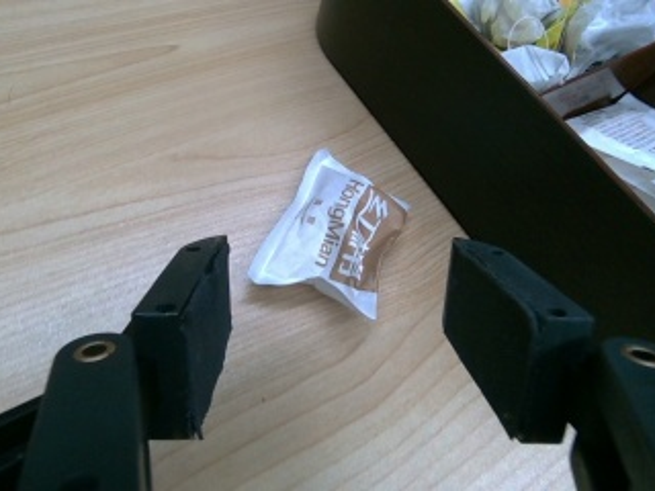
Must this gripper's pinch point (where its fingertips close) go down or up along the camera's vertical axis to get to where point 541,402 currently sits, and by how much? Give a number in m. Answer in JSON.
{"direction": "down", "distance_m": 0.017}

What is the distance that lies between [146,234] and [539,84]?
0.148 meters

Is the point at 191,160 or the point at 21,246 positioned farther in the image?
the point at 191,160

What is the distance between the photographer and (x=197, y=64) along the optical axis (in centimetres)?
19.4

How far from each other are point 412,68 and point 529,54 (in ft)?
0.131

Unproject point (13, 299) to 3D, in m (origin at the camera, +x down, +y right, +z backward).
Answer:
(0.017, -0.100, -0.134)

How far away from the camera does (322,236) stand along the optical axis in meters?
0.160

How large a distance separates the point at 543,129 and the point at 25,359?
172 millimetres

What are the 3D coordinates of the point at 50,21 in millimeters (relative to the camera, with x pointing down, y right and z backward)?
(-98, -122, -185)

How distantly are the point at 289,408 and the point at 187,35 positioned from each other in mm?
168

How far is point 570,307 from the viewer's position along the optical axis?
0.239ft

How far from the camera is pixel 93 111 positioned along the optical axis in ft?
0.559

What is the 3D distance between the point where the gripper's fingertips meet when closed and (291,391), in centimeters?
5.1

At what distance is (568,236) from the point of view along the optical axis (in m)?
0.149

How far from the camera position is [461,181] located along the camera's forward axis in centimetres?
17.7

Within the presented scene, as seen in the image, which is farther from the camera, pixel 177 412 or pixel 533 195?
pixel 533 195

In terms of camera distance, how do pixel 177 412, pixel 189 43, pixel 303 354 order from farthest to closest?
pixel 189 43, pixel 303 354, pixel 177 412

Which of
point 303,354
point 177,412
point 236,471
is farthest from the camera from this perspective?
point 303,354

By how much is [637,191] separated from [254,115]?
0.518 ft

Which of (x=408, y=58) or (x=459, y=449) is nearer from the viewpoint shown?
(x=459, y=449)

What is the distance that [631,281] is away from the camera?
0.138m

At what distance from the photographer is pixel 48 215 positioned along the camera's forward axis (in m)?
0.148

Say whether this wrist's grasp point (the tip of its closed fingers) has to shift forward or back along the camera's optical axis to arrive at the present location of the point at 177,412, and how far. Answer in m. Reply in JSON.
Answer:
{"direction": "back", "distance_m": 0.042}

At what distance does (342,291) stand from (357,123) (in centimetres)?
8.6

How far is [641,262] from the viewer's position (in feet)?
0.435

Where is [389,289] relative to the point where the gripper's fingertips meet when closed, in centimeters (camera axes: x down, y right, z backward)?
(0.9, 2.2, -5.4)

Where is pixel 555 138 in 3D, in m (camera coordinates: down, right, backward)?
(-0.032, 0.068, -0.138)
